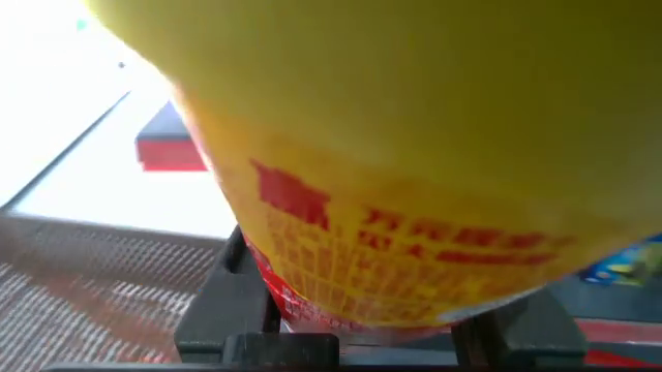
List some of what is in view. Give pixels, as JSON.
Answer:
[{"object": "basket mesh", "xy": [83, 300]}]

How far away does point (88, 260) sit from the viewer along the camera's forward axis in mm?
405

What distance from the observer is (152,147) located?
42.9 centimetres
